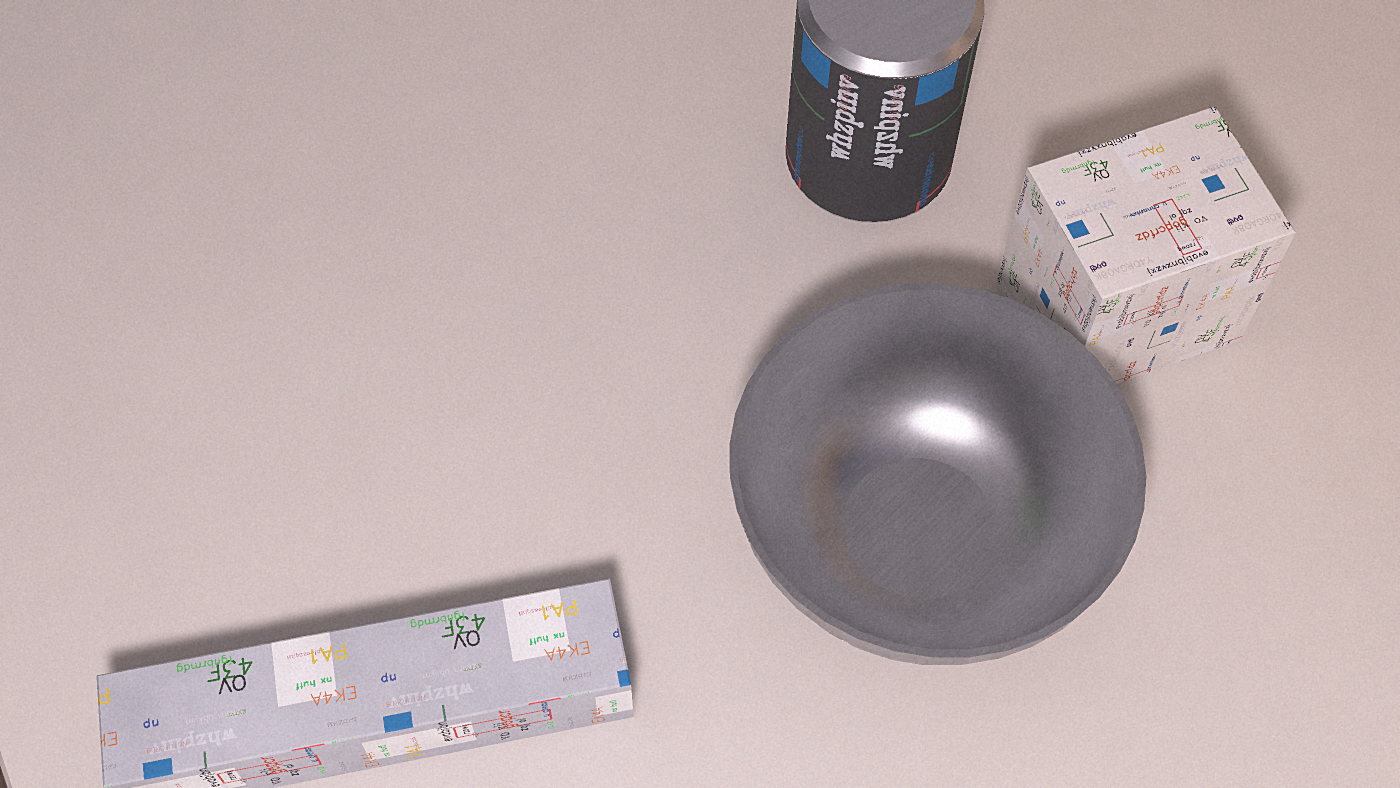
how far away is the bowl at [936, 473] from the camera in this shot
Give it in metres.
0.764m
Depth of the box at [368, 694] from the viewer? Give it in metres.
0.684m
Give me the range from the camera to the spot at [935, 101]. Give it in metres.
0.753m
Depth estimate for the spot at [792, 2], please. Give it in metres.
0.883m
